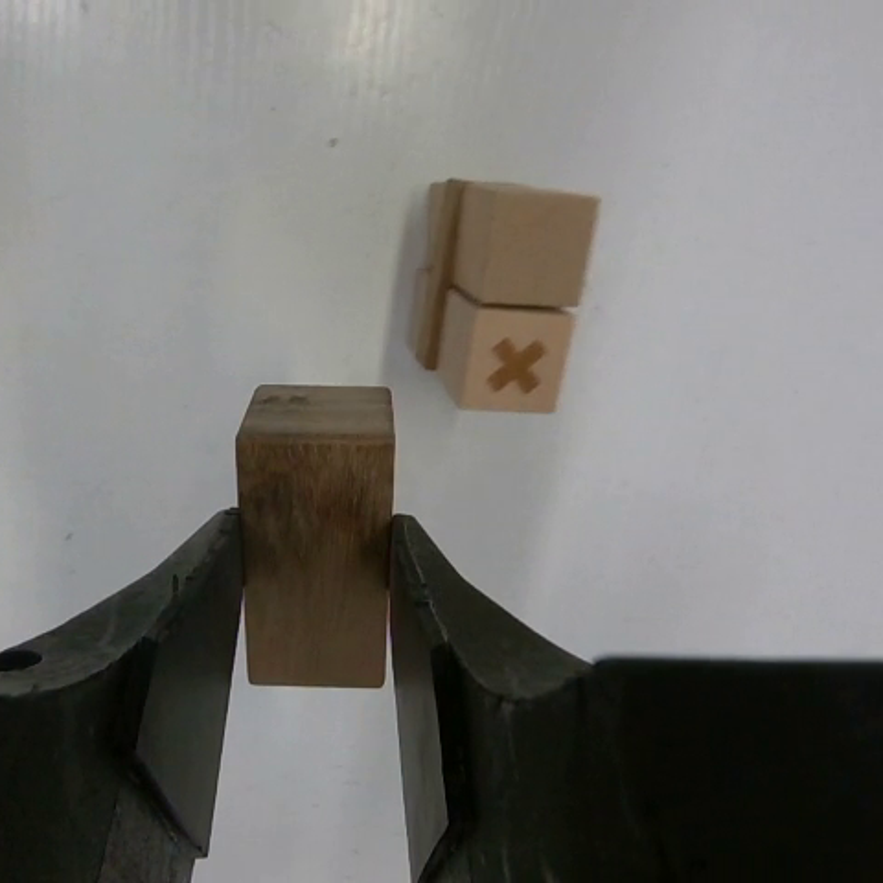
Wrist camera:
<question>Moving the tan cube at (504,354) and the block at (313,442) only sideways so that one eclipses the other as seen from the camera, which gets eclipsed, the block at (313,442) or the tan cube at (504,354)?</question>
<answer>the tan cube</answer>
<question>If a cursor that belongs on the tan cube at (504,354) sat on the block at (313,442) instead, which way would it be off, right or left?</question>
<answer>left</answer>
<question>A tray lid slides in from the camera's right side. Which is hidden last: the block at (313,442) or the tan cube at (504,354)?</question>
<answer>the block</answer>
